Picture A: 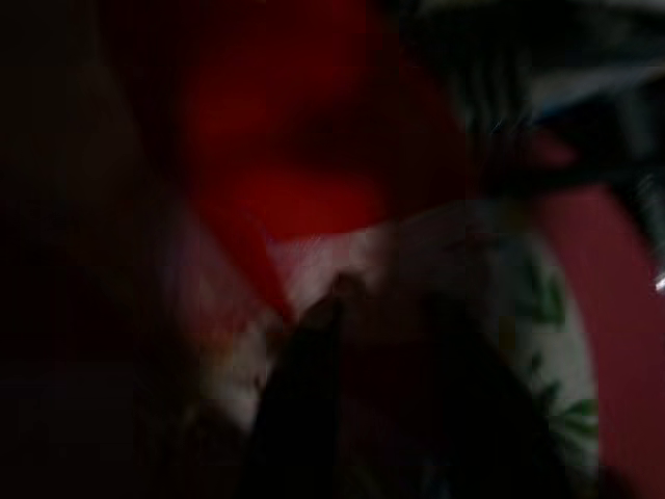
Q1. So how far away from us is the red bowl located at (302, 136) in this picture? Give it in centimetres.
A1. 10.4

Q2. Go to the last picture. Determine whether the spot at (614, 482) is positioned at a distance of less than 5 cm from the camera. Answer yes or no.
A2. no

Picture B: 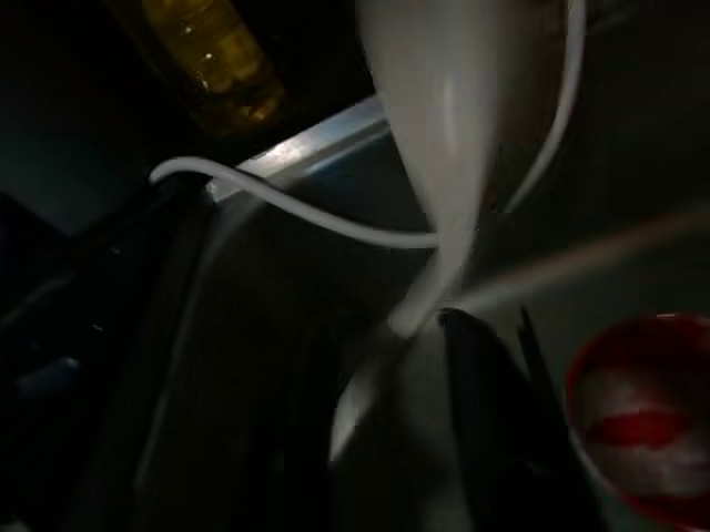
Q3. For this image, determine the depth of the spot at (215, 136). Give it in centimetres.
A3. 37.0

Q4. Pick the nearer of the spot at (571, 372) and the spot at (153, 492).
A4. spot at (153, 492)

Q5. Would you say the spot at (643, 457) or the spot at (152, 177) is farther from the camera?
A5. spot at (152, 177)

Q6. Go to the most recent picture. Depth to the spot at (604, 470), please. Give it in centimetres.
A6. 28.2

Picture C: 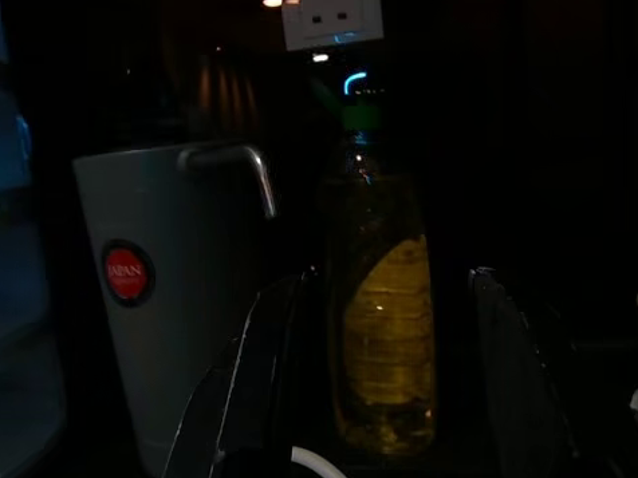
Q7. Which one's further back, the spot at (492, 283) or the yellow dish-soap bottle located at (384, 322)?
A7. yellow dish-soap bottle located at (384, 322)

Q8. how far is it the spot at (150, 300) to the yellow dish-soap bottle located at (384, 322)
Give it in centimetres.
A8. 16.9

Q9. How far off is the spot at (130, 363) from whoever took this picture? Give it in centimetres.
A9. 39.4

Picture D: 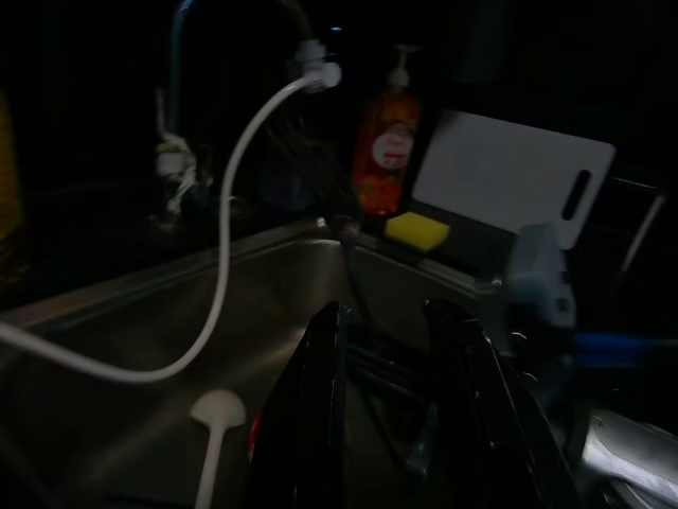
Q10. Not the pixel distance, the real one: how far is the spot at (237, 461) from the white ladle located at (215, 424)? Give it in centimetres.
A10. 5.8

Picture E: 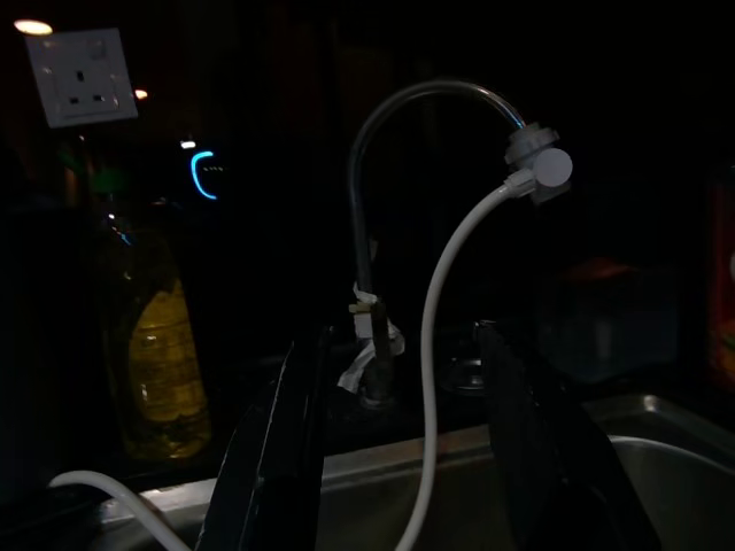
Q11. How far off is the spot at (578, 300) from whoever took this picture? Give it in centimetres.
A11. 45.0

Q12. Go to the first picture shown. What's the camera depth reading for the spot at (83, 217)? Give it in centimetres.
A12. 10.3

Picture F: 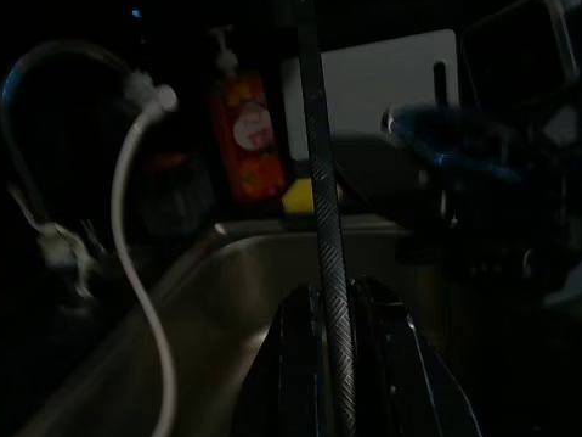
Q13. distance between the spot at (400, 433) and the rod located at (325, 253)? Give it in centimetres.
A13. 3.8

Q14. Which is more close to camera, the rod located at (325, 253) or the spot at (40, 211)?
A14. rod located at (325, 253)

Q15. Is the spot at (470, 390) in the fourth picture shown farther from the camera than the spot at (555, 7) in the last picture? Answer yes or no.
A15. no

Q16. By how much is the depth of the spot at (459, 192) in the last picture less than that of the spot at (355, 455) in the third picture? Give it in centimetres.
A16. 22.1

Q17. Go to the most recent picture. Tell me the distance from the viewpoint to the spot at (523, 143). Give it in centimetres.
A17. 19.8

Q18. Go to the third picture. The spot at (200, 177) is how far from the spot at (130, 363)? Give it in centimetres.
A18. 14.5

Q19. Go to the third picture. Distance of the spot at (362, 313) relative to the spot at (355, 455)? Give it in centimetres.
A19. 10.8

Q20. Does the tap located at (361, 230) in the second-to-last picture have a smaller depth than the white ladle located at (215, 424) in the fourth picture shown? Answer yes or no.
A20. yes

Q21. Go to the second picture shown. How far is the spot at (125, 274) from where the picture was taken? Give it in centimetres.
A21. 28.2

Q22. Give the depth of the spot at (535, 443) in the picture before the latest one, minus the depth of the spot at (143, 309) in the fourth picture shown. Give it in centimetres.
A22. -39.3

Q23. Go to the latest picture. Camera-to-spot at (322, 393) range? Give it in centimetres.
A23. 7.4

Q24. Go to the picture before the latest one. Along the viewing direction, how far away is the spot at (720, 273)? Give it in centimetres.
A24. 39.6

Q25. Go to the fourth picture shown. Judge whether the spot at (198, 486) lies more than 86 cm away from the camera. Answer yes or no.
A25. no

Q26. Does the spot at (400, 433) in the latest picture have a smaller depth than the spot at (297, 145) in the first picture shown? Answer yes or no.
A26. yes

